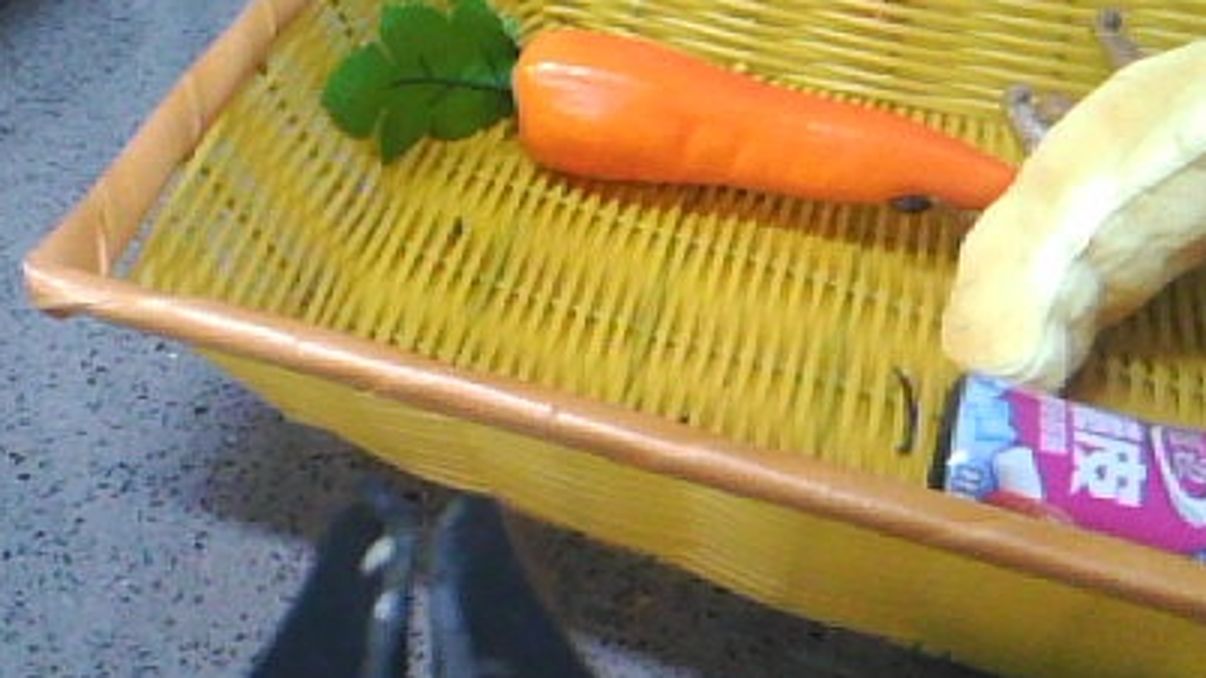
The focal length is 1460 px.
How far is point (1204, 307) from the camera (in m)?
0.386
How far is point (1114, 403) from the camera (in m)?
0.355
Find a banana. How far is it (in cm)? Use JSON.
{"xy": [1150, 187], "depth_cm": 34.2}
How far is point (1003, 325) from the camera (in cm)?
34.1
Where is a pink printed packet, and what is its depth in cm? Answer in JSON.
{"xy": [1120, 472], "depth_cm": 27.1}
